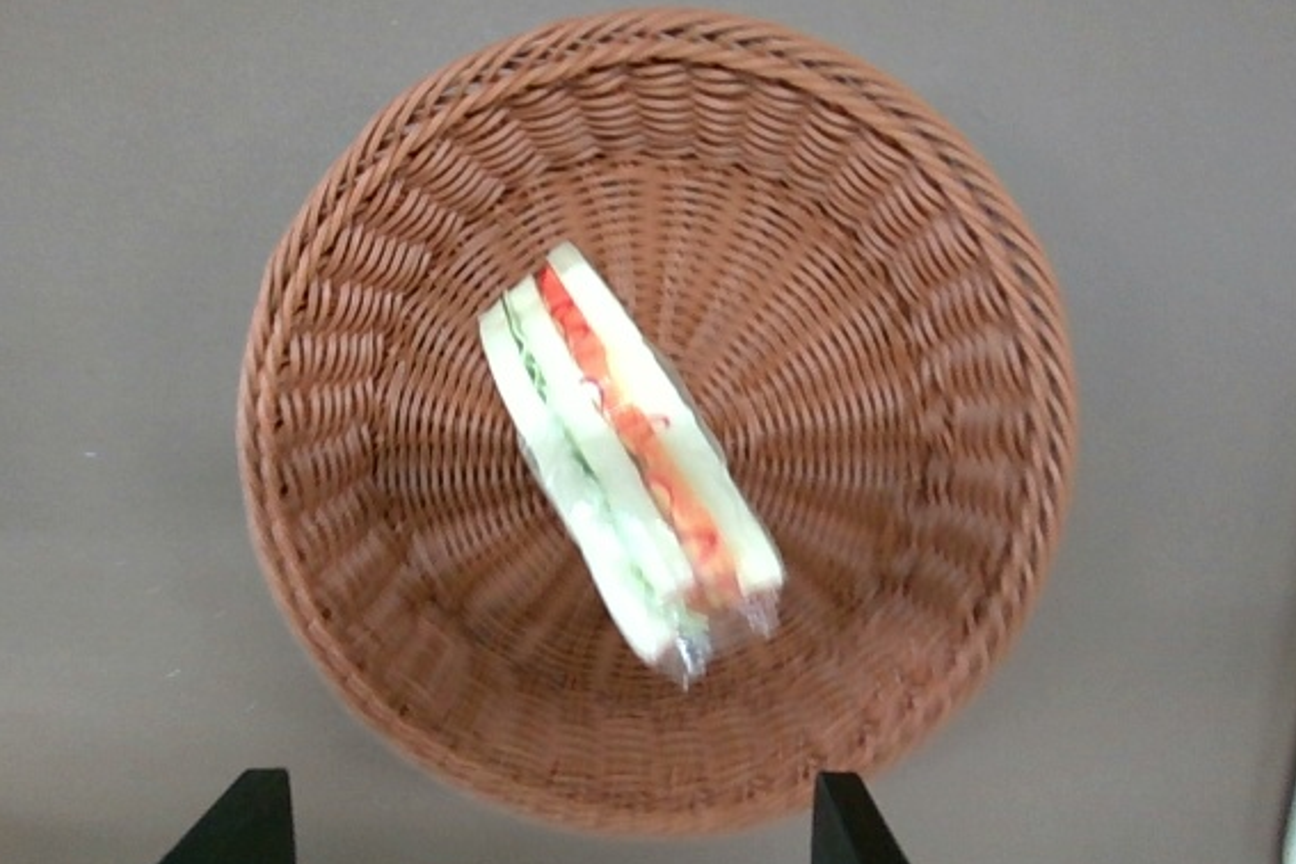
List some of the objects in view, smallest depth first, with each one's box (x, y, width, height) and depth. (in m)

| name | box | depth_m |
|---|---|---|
| wrapped sandwich | [480, 245, 304, 441] | 0.248 |
| brown wicker basket | [240, 9, 834, 825] | 0.339 |

